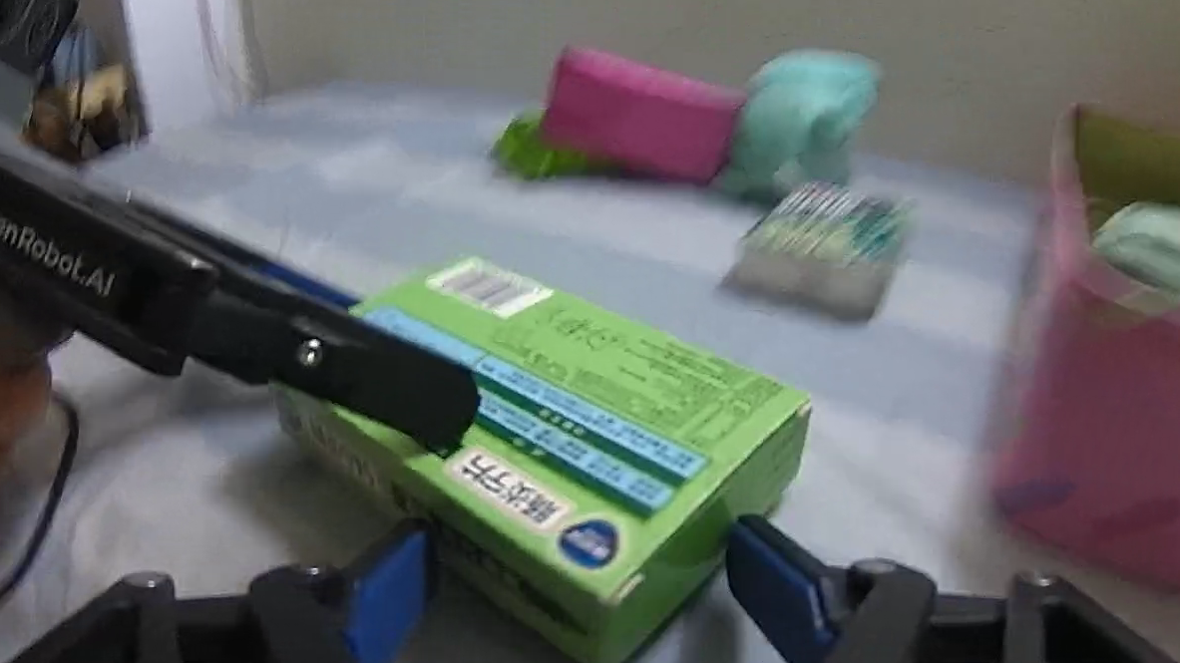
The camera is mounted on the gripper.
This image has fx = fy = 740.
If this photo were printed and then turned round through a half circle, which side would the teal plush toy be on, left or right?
Left
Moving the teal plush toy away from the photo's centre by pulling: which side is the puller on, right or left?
Right
